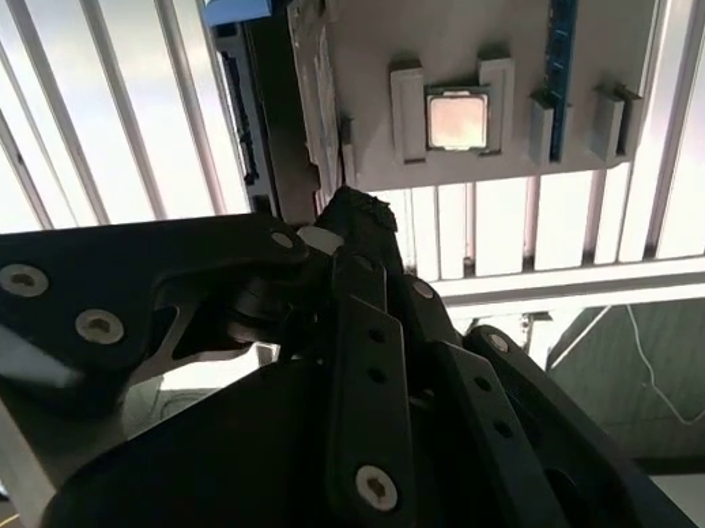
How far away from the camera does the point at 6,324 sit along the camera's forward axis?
0.065 metres

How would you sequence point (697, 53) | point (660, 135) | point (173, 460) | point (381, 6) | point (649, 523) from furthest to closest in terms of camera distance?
1. point (660, 135)
2. point (697, 53)
3. point (381, 6)
4. point (649, 523)
5. point (173, 460)

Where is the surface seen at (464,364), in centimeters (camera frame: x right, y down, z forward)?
(2.0, 1.8, 9.8)

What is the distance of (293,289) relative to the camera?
0.109 meters

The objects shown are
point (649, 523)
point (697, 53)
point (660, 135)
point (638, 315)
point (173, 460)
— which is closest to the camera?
point (173, 460)

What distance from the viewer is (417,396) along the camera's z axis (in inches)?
3.96

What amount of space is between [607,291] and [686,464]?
69.72 inches

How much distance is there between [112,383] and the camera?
6.9 cm

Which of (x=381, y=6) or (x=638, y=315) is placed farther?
(x=638, y=315)

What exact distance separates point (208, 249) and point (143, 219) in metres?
0.278

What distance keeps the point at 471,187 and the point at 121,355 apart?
29.9 cm

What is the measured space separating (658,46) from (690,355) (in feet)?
4.904

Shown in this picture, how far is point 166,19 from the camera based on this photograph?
0.285 meters

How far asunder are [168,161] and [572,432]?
0.290 meters

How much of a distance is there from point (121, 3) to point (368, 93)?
0.140 m

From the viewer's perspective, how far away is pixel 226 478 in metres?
0.065

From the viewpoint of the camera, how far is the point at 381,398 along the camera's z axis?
0.264 feet

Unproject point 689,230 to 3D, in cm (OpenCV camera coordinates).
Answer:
(22.0, -2.2, 36.3)

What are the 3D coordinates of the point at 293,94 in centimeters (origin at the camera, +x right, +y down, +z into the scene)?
(-1.7, -4.9, 15.5)

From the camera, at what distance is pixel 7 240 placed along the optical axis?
7.5 centimetres

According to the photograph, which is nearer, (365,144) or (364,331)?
(364,331)

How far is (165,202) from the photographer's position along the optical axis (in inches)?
13.51

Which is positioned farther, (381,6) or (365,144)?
(365,144)
